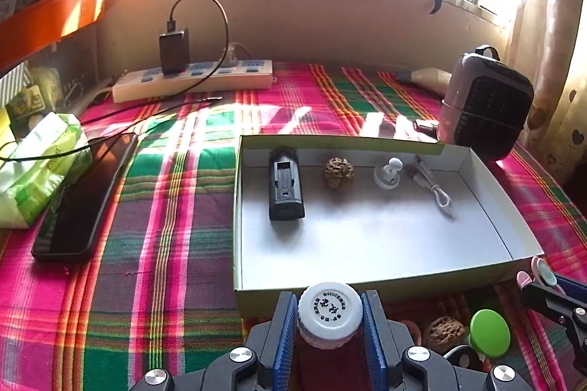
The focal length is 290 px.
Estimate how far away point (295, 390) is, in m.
0.140
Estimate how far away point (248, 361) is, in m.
0.073
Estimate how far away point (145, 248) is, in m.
0.180
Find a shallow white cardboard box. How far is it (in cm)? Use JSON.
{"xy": [254, 301], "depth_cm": 14.5}
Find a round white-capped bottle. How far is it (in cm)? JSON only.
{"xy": [331, 313], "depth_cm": 11.0}
